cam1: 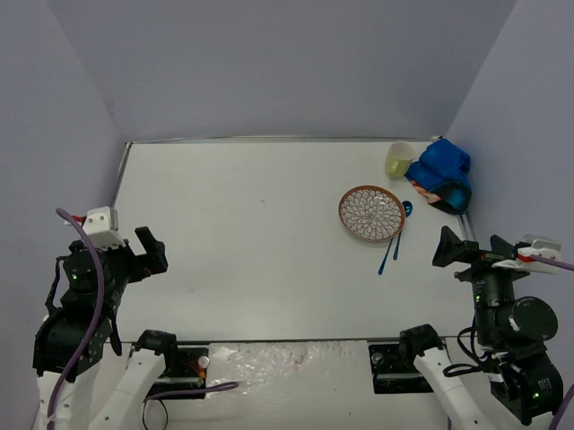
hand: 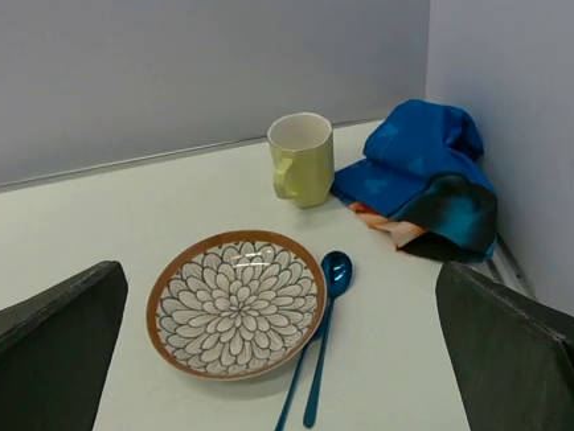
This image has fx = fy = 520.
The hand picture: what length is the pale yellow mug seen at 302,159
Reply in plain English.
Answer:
That's around 12.8 centimeters.
